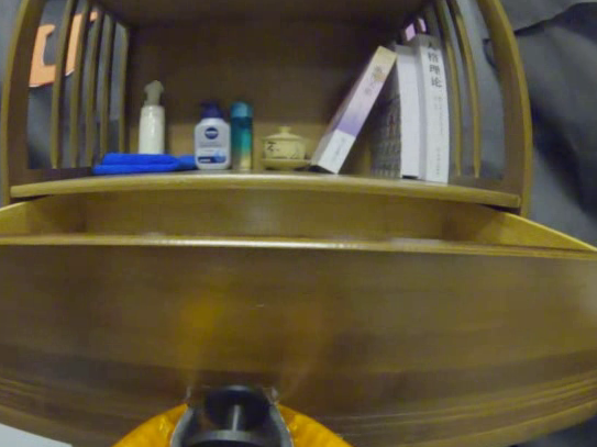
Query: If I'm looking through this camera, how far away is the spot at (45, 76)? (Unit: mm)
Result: I'd say 788 millimetres.
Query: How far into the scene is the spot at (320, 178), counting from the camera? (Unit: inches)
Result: 12.2 inches from the camera.
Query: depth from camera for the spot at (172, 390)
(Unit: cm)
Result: About 13.5 centimetres.
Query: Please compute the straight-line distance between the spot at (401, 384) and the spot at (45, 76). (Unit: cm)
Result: They're about 120.5 centimetres apart.
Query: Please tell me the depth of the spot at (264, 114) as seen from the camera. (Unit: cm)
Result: About 62.6 centimetres from the camera.
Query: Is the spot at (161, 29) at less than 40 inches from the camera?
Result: yep
